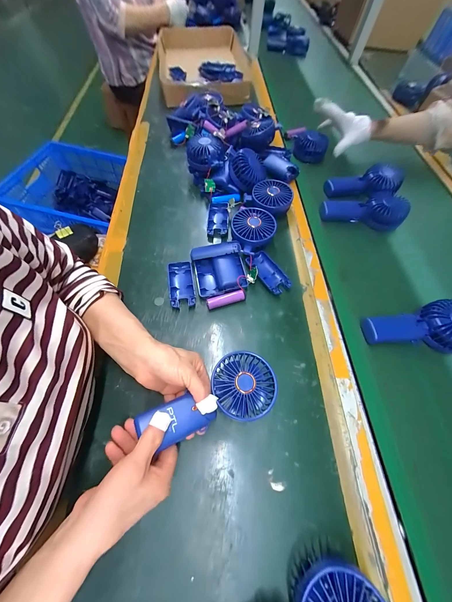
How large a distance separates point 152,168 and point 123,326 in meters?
0.48

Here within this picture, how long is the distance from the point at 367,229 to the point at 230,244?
1.111 ft

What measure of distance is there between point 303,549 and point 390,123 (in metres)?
0.84

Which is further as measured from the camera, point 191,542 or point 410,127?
point 410,127

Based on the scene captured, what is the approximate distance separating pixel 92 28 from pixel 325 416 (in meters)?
1.77

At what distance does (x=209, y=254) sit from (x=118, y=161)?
1.19 meters

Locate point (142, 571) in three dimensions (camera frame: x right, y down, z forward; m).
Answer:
(-0.090, 0.294, 0.234)

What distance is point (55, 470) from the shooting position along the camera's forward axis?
203mm

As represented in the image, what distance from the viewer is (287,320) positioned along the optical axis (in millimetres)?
383

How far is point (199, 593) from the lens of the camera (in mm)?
231

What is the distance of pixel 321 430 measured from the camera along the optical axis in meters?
0.30

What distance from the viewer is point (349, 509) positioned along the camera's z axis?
0.26 m

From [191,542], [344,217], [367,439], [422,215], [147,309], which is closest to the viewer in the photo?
[191,542]

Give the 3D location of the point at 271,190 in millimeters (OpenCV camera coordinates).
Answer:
(100, -244, 481)

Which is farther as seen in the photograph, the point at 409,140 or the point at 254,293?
the point at 409,140

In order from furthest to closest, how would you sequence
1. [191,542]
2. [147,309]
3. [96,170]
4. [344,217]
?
1. [96,170]
2. [344,217]
3. [147,309]
4. [191,542]

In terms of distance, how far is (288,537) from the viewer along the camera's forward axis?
25.2 centimetres

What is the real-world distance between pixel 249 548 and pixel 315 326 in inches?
11.72

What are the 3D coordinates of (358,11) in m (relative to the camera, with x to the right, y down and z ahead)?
(0.646, -1.409, 1.079)

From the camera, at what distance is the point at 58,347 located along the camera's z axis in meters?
0.22

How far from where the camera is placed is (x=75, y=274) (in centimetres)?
31.8

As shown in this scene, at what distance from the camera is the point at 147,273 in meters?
0.41

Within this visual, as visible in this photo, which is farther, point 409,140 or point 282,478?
point 409,140
